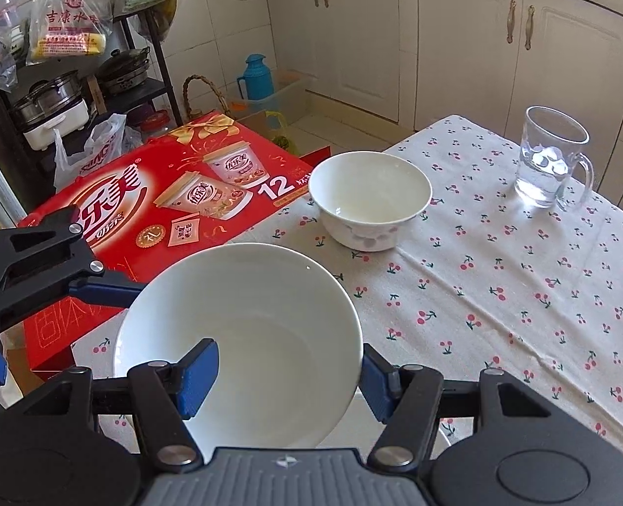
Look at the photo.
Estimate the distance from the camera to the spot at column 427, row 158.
0.443 metres

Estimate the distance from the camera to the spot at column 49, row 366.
0.307 metres

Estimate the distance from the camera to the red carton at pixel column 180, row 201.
0.463 metres

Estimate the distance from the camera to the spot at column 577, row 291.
0.289 metres

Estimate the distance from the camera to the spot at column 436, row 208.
0.378 metres

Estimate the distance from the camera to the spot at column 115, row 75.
1.108 metres

